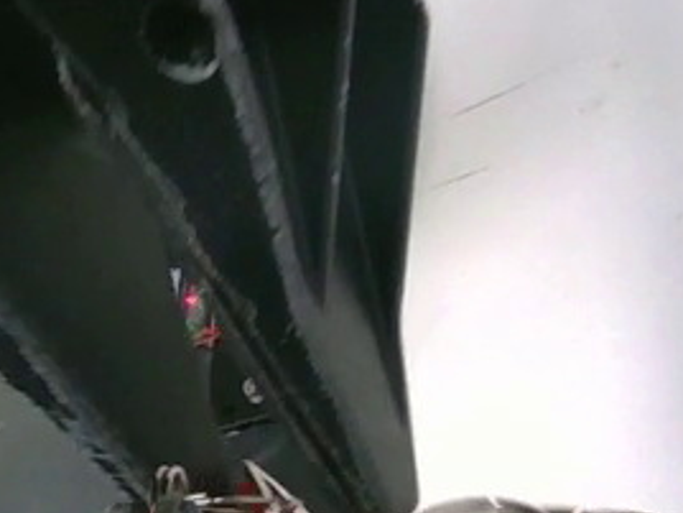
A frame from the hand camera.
At what distance from the camera does the spot at (523, 80) appear?
Options: 56.9 centimeters | 85.4 centimeters
Answer: 56.9 centimeters
Looking at this photo, what's the depth of the spot at (164, 386)?
Options: 7.9 centimeters | 15.2 centimeters
Answer: 15.2 centimeters
Which object has the greater depth, the spot at (549, 266) or the spot at (301, 105)?
Options: the spot at (301, 105) | the spot at (549, 266)
Answer: the spot at (549, 266)
What depth does the camera see the spot at (589, 39) at?
Options: 26.3 centimeters | 12.4 centimeters | 55.8 centimeters | 5.8 centimeters
Answer: 55.8 centimeters
What depth does the camera see the spot at (490, 100) at?
Options: 57.6 centimeters | 84.2 centimeters
Answer: 57.6 centimeters
Now find how far the spot at (549, 266) is from the spot at (589, 39).
Options: 6.1 centimeters | 24.1 centimeters | 12.1 centimeters | 48.1 centimeters
Answer: 12.1 centimeters
